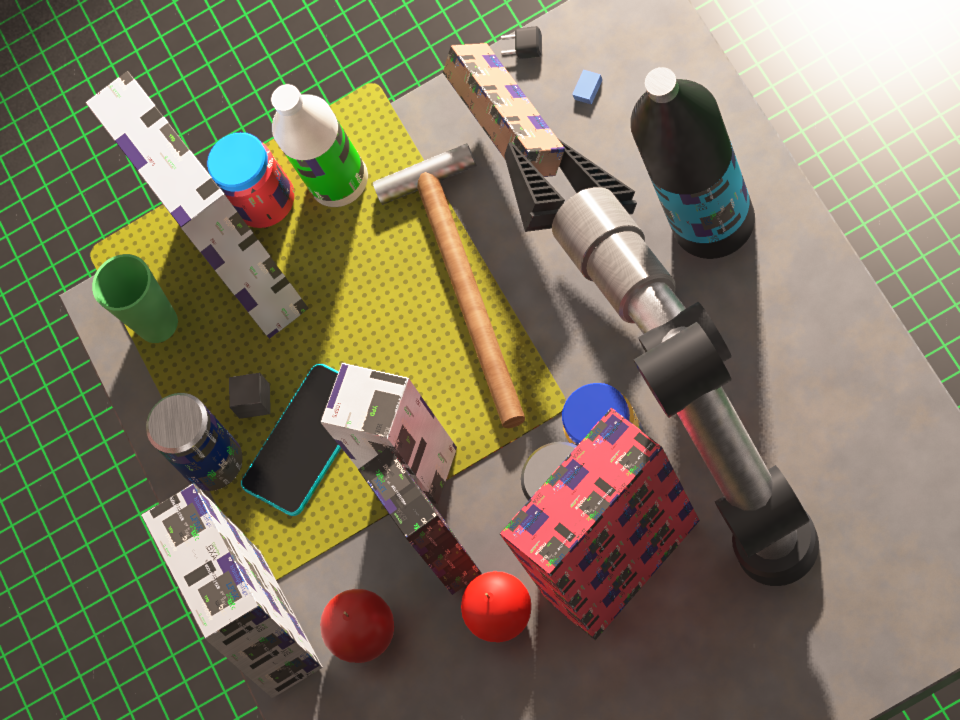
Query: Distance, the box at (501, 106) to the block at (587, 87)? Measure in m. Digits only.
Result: 0.14
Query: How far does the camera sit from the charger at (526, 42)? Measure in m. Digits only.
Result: 2.99
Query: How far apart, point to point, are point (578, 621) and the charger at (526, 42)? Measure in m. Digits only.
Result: 0.67
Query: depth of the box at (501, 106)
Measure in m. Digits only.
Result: 2.86
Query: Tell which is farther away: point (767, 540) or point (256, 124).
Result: point (256, 124)
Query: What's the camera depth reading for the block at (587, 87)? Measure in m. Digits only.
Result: 2.97
